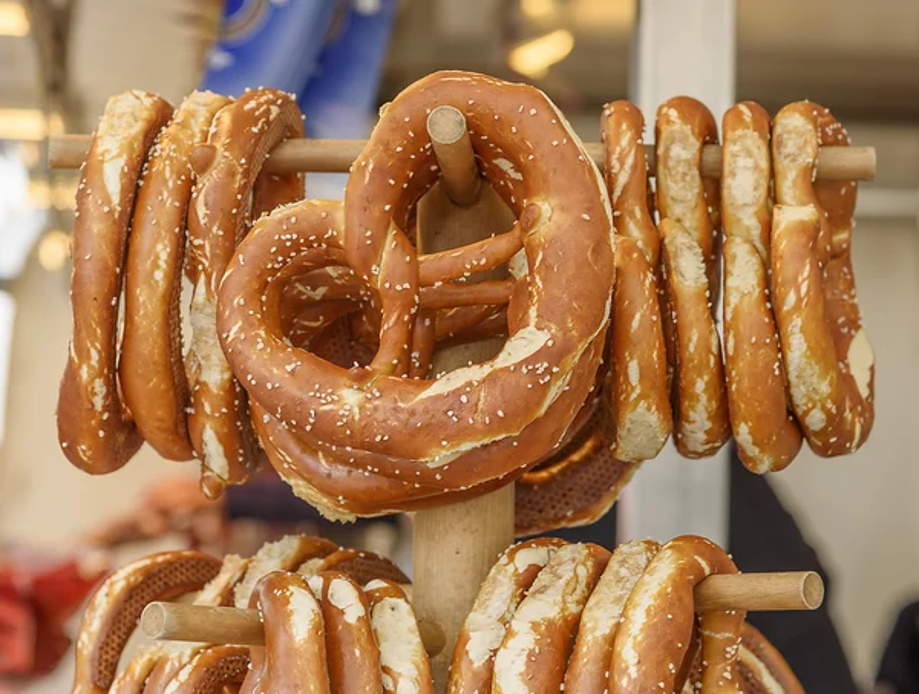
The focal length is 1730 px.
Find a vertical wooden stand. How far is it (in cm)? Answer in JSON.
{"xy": [486, 517], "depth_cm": 75.0}
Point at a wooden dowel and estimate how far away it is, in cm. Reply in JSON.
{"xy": [348, 149], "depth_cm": 74.5}
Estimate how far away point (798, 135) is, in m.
0.740
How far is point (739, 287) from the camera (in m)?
0.720
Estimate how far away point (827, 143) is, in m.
0.763
